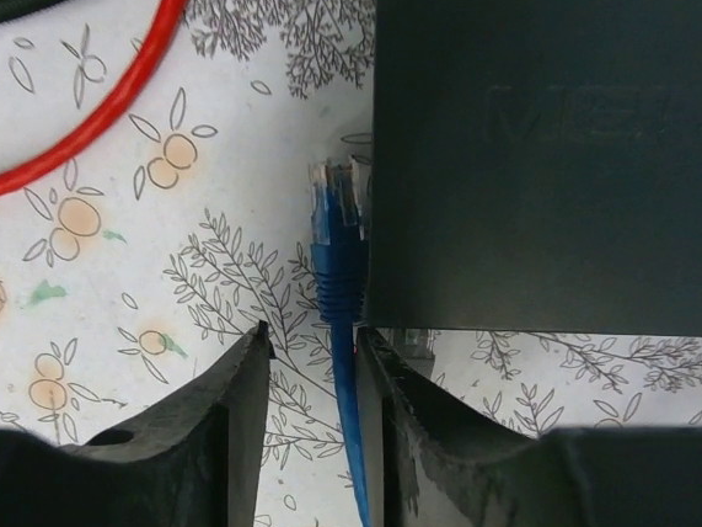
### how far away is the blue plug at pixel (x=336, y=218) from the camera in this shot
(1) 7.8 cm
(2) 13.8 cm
(2) 13.8 cm

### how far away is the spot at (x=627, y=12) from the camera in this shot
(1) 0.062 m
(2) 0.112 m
(2) 0.112 m

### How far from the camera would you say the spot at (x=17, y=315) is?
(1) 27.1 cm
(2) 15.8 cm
(2) 15.8 cm

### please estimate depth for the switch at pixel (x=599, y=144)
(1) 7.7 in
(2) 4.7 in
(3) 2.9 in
(2) 4.7 in

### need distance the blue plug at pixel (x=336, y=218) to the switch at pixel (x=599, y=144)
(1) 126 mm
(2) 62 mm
(2) 62 mm

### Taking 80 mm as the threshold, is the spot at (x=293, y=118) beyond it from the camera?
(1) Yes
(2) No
(1) Yes

